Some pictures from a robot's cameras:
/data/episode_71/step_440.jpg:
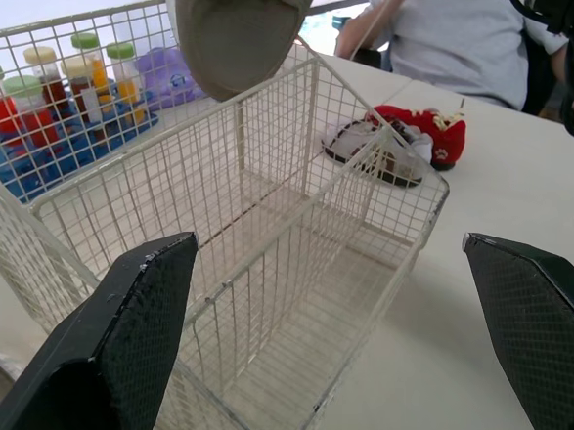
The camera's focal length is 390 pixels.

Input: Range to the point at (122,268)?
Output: 74 mm
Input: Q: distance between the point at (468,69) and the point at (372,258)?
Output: 939 mm
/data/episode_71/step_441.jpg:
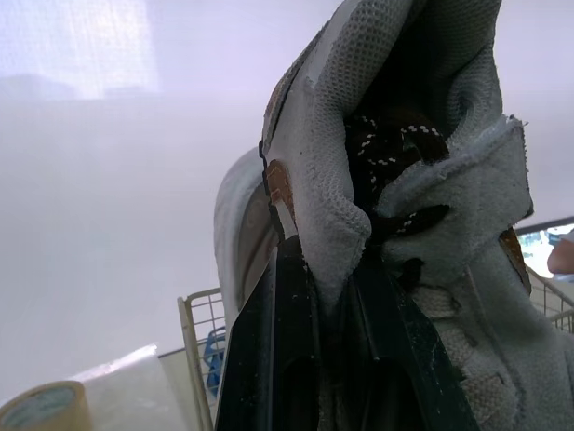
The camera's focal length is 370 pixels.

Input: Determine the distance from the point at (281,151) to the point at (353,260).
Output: 32 mm
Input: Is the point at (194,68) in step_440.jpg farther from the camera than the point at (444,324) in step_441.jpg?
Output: Yep
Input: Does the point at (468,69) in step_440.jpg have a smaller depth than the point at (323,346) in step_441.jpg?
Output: Nope
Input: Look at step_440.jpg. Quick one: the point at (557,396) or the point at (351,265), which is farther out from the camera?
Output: The point at (351,265)
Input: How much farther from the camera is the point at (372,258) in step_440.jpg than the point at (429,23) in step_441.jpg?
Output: 322 mm
